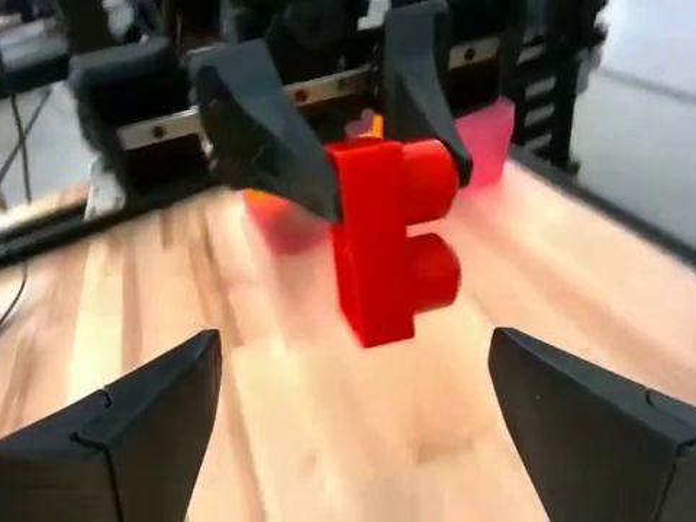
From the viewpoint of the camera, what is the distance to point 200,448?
0.091 m

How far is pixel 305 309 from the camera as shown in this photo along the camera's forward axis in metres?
0.374

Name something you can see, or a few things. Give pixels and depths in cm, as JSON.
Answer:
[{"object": "brick", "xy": [392, 238], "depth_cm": 12.9}]

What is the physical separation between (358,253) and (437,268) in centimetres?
2.4

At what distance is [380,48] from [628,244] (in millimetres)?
272

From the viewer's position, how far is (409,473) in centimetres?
25.9

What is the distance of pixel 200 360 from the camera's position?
88 millimetres

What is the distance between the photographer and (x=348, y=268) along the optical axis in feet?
0.438

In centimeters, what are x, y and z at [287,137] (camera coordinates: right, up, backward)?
(-1.9, 3.8, -14.5)

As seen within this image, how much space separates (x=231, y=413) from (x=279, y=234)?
16.6 centimetres

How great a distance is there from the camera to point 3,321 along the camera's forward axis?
0.441 metres

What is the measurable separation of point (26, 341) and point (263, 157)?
14.95 inches

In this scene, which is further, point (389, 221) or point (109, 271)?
point (109, 271)

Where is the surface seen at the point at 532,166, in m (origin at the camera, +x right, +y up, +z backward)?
(0.178, 0.092, -0.469)

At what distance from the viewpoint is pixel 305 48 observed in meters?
0.187

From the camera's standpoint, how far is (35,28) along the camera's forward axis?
98.9cm

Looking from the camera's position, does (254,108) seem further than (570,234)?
No

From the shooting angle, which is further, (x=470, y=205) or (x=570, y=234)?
(x=470, y=205)
